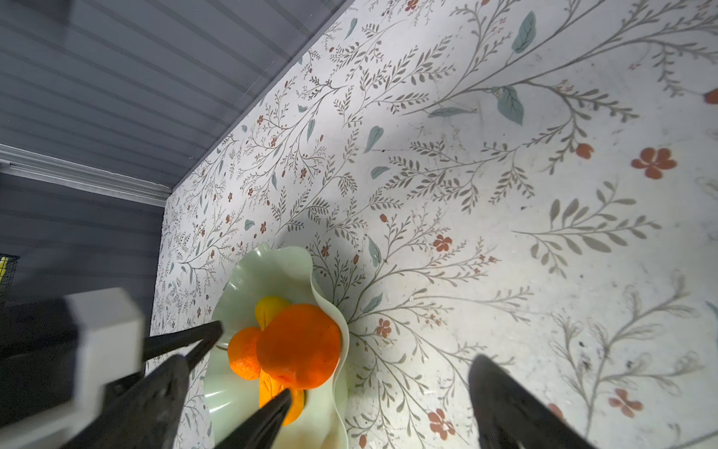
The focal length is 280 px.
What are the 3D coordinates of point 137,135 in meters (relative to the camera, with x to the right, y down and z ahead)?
(-0.509, -0.191, 0.589)

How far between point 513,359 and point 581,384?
3.4 cm

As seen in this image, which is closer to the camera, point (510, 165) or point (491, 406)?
point (491, 406)

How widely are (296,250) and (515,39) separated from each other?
25.0 cm

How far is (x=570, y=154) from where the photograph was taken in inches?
7.91

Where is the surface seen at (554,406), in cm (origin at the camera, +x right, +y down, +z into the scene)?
(11.5, 10.1, 18.7)

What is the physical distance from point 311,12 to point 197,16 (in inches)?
6.88

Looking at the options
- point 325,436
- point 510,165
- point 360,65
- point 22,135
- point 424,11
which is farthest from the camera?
point 22,135

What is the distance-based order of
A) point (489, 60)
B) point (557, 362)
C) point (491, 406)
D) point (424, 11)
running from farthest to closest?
point (424, 11) > point (489, 60) > point (557, 362) > point (491, 406)

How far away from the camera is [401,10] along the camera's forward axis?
0.315 metres

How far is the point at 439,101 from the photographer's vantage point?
0.267m

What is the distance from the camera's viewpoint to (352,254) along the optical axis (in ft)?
0.995

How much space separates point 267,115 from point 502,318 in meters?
0.436

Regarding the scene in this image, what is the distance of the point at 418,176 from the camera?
0.882ft

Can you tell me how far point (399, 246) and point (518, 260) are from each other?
95mm

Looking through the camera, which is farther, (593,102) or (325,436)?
(325,436)

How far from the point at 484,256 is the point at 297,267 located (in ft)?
0.552

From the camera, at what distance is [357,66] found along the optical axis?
34.6 cm

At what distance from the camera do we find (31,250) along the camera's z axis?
565mm

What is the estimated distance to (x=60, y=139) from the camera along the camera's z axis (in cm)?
55.6

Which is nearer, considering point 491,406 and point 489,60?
point 491,406

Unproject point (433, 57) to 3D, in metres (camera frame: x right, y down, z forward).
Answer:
(0.072, -0.154, 0.279)

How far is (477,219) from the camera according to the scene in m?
0.231
